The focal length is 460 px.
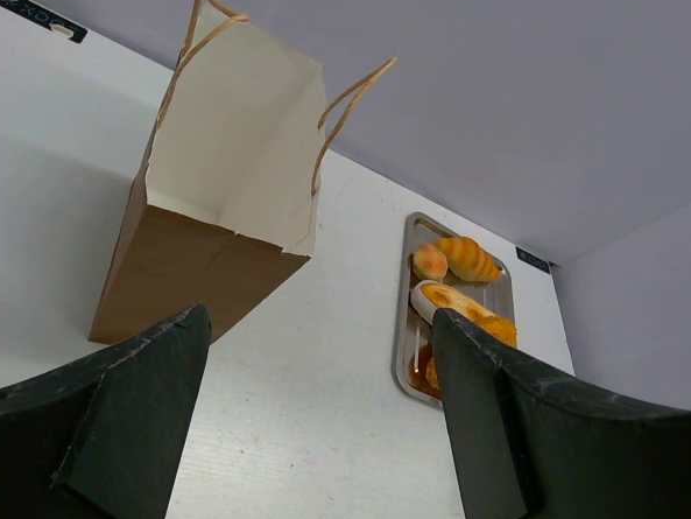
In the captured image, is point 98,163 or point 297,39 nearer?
point 98,163

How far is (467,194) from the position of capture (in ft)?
2.92

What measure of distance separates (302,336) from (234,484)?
19.5 cm

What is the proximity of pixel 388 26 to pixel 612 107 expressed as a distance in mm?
375

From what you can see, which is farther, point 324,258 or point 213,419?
point 324,258

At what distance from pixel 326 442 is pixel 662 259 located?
0.75 m

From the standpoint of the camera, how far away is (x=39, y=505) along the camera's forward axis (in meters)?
0.07

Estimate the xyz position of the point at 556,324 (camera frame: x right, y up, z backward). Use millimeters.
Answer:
(434, -135, -945)

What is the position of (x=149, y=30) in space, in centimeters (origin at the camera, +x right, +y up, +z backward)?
(-27.8, 32.4, -64.2)

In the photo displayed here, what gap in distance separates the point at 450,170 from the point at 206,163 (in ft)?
1.56

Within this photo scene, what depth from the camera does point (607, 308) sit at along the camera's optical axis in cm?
94.1

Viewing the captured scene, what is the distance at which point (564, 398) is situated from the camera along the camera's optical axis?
0.07 meters

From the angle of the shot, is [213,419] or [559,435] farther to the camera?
[213,419]

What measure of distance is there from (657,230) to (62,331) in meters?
1.02

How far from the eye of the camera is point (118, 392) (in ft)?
0.29

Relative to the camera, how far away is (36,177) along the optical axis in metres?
0.50

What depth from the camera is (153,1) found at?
0.61 metres

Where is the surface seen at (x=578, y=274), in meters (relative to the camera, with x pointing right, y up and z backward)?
(0.518, -0.034, -1.022)

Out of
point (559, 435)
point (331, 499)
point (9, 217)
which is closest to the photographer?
point (559, 435)

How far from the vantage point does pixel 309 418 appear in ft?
1.81

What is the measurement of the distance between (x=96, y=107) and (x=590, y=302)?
974mm

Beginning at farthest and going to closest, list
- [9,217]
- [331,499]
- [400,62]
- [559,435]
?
[400,62] > [331,499] > [9,217] > [559,435]

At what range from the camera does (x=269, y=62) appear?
41.5 cm
